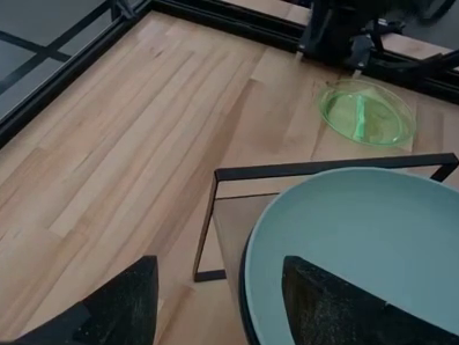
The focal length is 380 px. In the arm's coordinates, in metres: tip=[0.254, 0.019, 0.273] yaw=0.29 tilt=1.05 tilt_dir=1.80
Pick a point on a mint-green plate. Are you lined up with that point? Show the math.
Mint-green plate: pixel (398, 266)
Spot straight below the gripper: below the picture
Error right in the picture ≈ 0.137 m
Error up in the picture ≈ 0.075 m
Picture right, in the arm's axes = (cos(yaw), sin(yaw)) = (cos(0.29), sin(0.29)) = (0.958, 0.286)
Picture up, in the arm's axes = (-sin(yaw), cos(yaw)) = (-0.286, 0.958)
Move = error right * picture right + error up * picture up = 0.137 * (0.958, 0.286) + 0.075 * (-0.286, 0.958) = (0.110, 0.111) m
Target = tip + move = (0.254, 0.019) + (0.110, 0.111) = (0.364, 0.130) m
Distance to move = sqrt(0.110^2 + 0.111^2) = 0.156 m
Lined up (within 0.02 m)? 0.156 >= 0.02, so no
